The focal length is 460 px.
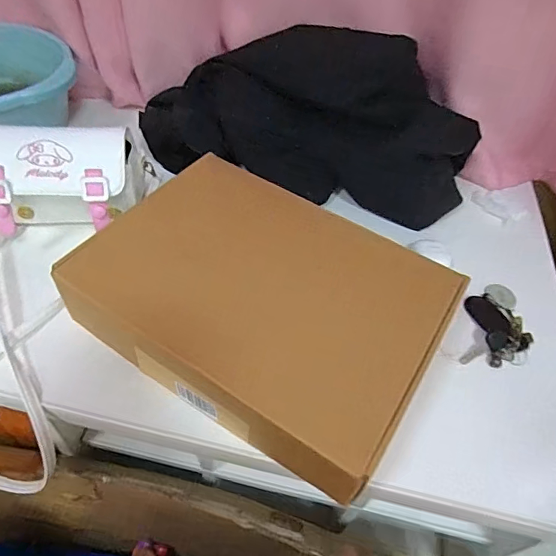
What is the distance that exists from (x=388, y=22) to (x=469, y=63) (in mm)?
170

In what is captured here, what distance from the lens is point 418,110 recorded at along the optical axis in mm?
636

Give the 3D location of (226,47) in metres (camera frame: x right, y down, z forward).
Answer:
(-0.085, -0.378, 0.752)

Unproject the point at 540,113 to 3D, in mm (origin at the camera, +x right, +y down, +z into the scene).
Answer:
(405, -254, 706)

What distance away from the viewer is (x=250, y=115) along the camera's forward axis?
694 millimetres

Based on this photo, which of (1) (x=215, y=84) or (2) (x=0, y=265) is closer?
(2) (x=0, y=265)

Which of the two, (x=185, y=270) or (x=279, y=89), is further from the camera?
(x=279, y=89)

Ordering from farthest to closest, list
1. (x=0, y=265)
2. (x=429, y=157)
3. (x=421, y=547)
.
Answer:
1. (x=421, y=547)
2. (x=429, y=157)
3. (x=0, y=265)

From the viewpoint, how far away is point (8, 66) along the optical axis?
807 millimetres

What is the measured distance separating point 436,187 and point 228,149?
1.030ft

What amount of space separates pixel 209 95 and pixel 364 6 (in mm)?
293

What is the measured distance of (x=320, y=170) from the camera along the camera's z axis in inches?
27.00

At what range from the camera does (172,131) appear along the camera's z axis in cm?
71.7

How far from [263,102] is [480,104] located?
320 mm

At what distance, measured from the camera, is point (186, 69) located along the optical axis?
769mm

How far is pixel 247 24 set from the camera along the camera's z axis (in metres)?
0.738

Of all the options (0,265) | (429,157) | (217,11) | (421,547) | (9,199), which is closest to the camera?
(9,199)

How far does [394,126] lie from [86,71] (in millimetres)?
518

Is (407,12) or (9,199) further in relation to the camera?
(407,12)

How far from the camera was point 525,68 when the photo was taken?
25.61 inches

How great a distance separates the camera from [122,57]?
0.739m

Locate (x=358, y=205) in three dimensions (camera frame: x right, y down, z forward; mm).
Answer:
(123, -111, 699)

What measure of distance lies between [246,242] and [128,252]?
0.144 m
